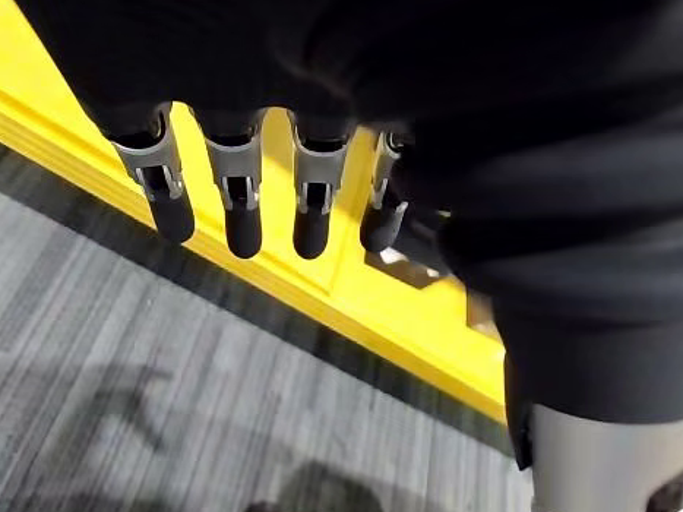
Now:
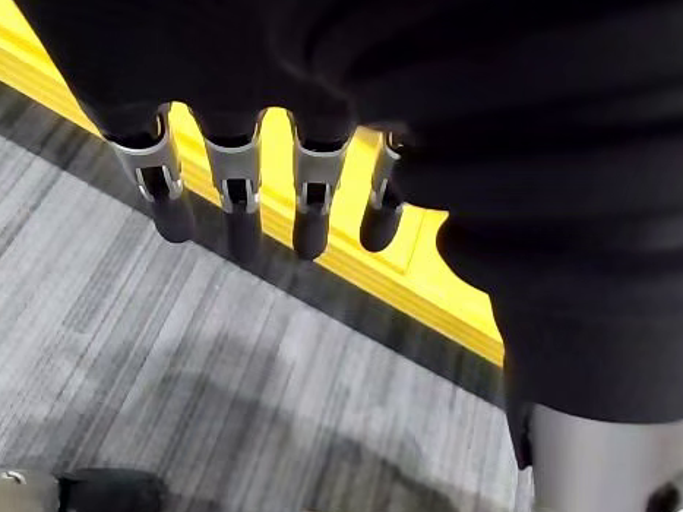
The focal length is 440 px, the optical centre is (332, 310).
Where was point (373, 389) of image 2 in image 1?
[302, 395]
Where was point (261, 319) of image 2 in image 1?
[194, 332]
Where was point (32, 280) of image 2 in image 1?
out of view
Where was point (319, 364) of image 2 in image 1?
[252, 374]
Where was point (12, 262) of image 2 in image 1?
out of view
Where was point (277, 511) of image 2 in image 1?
out of view
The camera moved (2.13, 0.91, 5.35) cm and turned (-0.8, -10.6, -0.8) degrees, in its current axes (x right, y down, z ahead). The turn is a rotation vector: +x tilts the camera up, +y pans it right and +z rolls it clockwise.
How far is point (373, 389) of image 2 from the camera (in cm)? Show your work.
In image 1: (302, 395)
Lens distortion: small
With the camera's turn undone = (302, 395) rotated by (0.8, 10.6, 0.8) degrees = (383, 389)
Disparity in x = 383 - 373 = 10 px
Pixels from centre = 383 - 332 = 51 px
Depth = (focal length * move right - pixels from centre * move ahead) / disparity = (440 * 2.13 - 51 * 5.35) / 10 = (937.2 - 272.85) / 10 = 664.35 / 10 = 66.4 cm
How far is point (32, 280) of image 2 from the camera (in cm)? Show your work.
In image 1: out of view, so can't triangulate
Depth by eye ~ 54.6 cm
